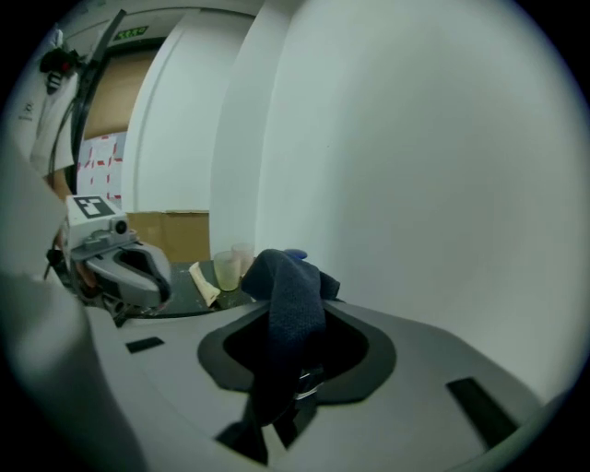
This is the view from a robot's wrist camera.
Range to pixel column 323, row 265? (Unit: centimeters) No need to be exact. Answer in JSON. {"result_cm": 23}
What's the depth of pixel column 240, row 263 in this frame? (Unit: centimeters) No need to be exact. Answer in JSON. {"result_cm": 39}
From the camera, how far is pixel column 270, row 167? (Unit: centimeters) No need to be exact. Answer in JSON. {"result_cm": 45}
